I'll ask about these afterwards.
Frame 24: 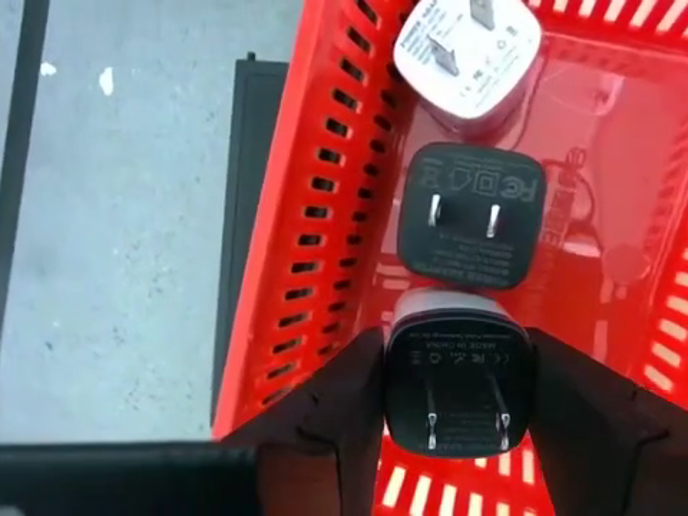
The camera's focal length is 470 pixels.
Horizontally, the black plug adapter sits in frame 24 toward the right.
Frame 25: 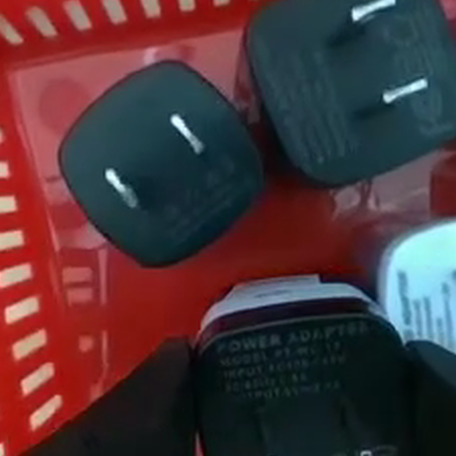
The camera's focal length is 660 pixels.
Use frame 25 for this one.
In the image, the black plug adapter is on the left.
